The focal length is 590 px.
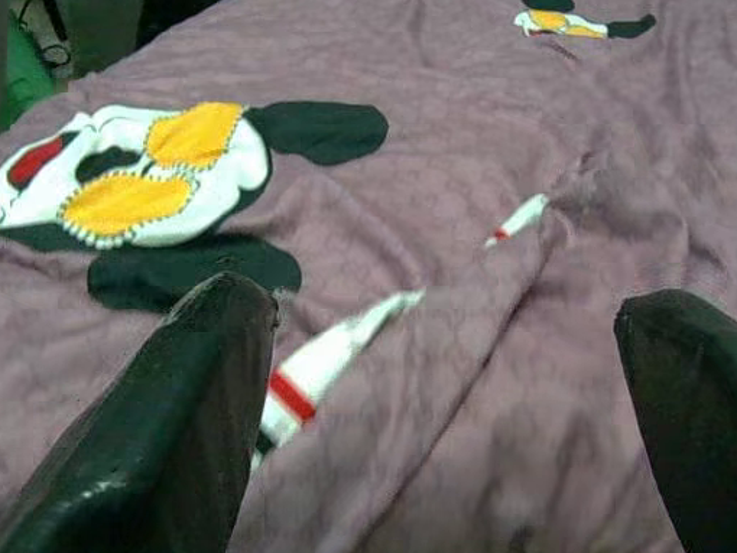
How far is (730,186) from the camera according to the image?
1.200ft

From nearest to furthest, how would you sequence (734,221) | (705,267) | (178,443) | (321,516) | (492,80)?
1. (178,443)
2. (321,516)
3. (705,267)
4. (734,221)
5. (492,80)

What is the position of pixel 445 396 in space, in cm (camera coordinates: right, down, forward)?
(2.6, 4.0, 19.5)

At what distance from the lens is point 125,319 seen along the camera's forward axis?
0.267m

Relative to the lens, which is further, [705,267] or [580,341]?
[705,267]

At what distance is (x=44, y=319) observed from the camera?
268 mm

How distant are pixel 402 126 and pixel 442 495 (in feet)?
0.971

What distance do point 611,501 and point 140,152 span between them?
34.9 cm

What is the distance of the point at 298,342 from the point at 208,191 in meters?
0.135

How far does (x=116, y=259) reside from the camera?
307mm

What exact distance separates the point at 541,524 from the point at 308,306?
0.466 feet

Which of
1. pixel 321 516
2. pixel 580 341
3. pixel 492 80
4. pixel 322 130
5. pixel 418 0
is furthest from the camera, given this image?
pixel 418 0

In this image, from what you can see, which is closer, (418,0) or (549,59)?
(549,59)

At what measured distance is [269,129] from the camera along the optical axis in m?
0.408

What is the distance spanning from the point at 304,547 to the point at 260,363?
0.110 meters

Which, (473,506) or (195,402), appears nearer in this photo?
(195,402)

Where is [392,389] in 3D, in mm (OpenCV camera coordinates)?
(8, 37, 194)

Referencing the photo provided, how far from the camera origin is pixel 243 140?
0.394m

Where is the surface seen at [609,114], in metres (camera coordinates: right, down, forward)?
(0.179, -0.120, 0.432)

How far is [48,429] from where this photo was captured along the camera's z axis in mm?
225

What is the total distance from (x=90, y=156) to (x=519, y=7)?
43.9 centimetres

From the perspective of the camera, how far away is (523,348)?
0.213 metres

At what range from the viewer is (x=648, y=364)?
88 mm
